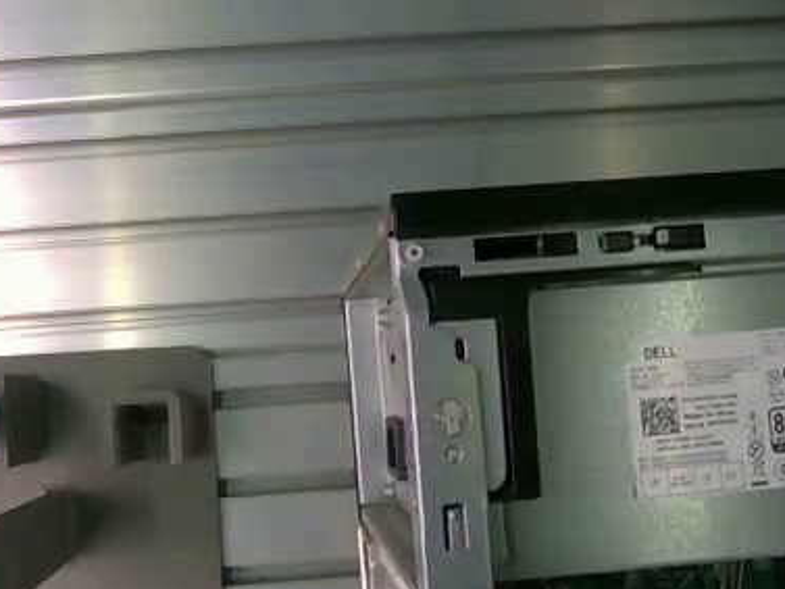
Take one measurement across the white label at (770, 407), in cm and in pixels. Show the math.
Actual span ≈ 4.2 cm
Edges: (763, 331), (778, 486)
Span in the image = √((778 - 763)² + (486 - 331)²) = 156 px
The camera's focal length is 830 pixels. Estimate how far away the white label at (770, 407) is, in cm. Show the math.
Distance = focal length × actual span / span in the image = 830 × 4.2 / 156 = 22.3 cm
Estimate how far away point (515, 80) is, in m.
0.38
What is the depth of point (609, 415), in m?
0.22
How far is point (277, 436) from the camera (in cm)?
37.3
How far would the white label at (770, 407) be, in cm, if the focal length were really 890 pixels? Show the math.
Distance = focal length × actual span / span in the image = 890 × 4.2 / 156 = 24.0 cm
